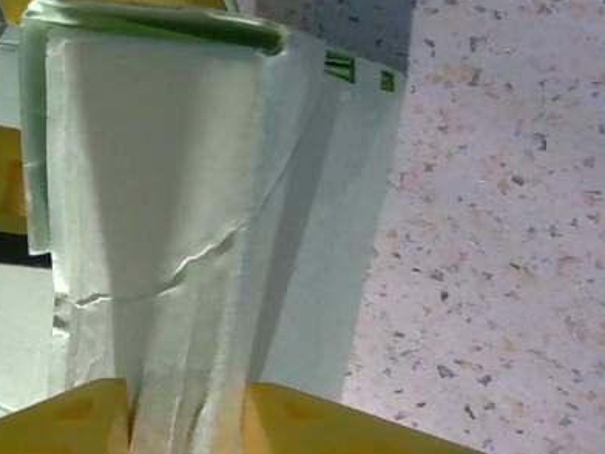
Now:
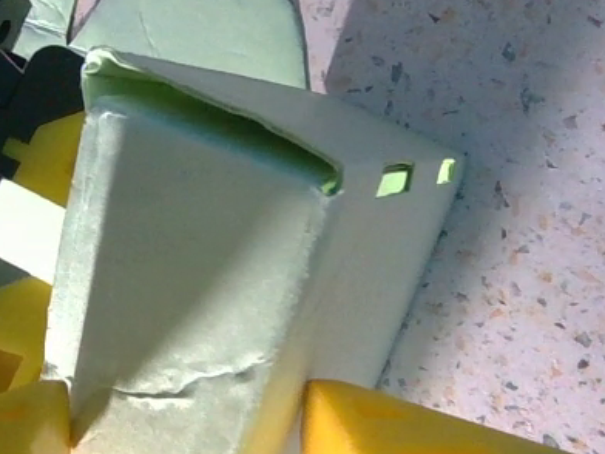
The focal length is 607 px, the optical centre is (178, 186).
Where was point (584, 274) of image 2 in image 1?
[418, 221]
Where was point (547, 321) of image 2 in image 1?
[406, 270]
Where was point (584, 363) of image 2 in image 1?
[444, 294]
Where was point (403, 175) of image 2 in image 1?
moved
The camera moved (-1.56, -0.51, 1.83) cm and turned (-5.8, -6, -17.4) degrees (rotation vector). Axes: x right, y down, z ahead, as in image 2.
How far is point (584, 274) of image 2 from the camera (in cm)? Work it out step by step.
In image 1: (418, 221)
Lens distortion: small
Without the rotation = (418, 221) rotated by (5.8, 6, 17.4) degrees = (479, 243)
Parallax in x = 479 - 584 = -105 px
Pixels from centre = 479 - 178 = 301 px
Depth = (focal length * move right - pixels from centre * move ahead) / parallax = (607 * (-1.56) - 301 * 1.83) / (-105) = (-946.92 - 550.83) / (-105) = -1497.75 / (-105) = 14.3 cm
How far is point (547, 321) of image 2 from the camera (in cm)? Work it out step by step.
In image 1: (406, 270)
Lens distortion: small
Without the rotation = (406, 270) rotated by (5.8, 6, 17.4) degrees = (449, 287)
Parallax in x = 449 - 547 = -98 px
Pixels from centre = 449 - 178 = 271 px
Depth = (focal length * move right - pixels from centre * move ahead) / parallax = (607 * (-1.56) - 271 * 1.83) / (-98) = (-946.92 - 495.93) / (-98) = -1442.85 / (-98) = 14.7 cm
